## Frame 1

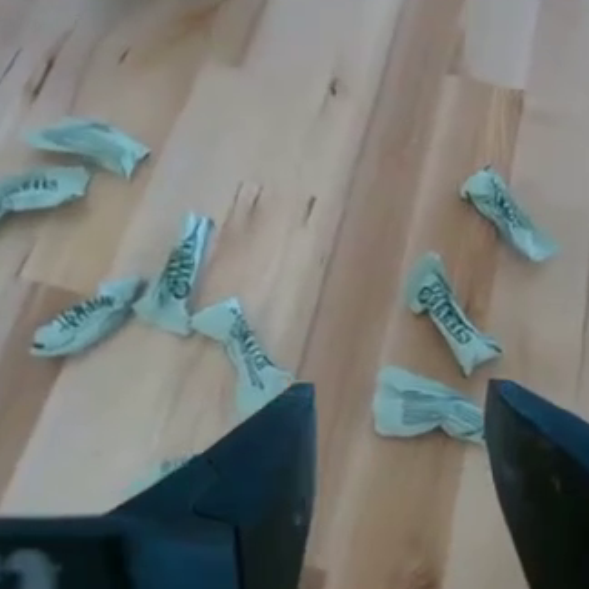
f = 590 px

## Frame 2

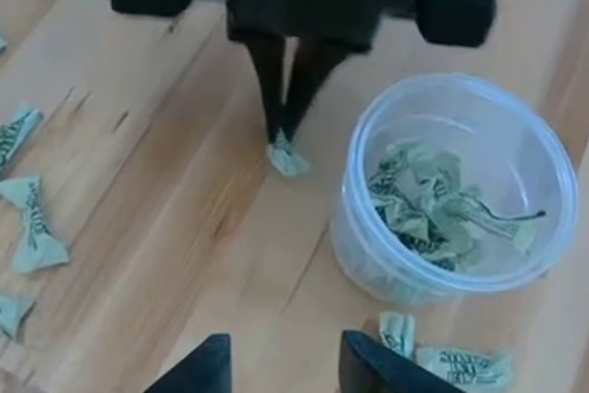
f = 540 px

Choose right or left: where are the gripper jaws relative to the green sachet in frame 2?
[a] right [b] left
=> [a] right
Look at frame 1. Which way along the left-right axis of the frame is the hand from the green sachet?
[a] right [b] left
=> [b] left
